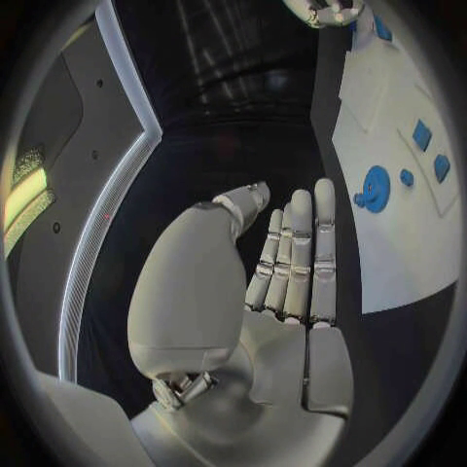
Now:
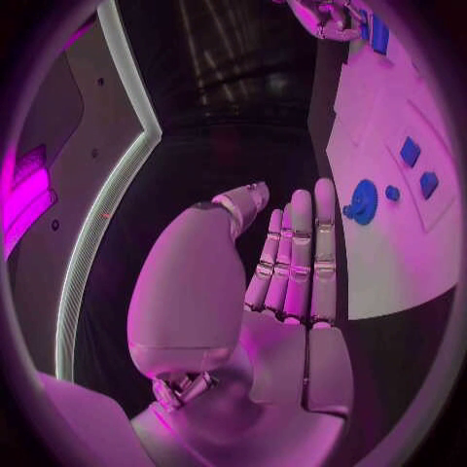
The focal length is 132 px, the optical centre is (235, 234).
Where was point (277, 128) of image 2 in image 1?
[278, 125]
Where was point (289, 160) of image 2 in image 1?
[291, 156]
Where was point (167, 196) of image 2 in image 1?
[168, 195]
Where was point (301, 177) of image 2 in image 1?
[303, 174]
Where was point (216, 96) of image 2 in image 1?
[215, 95]
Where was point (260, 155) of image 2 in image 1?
[261, 152]
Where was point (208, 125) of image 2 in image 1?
[209, 124]
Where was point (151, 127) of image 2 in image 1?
[151, 128]
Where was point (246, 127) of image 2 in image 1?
[247, 125]
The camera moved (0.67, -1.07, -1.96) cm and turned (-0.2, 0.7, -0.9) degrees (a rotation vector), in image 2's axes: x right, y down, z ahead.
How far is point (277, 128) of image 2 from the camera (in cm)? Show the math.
Match in image 1: (278, 125)
Lens distortion: too large to triangulate
Depth ≈ 101.6 cm
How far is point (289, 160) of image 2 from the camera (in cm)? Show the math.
Match in image 1: (291, 156)
Lens distortion: too large to triangulate
Depth ≈ 85.8 cm
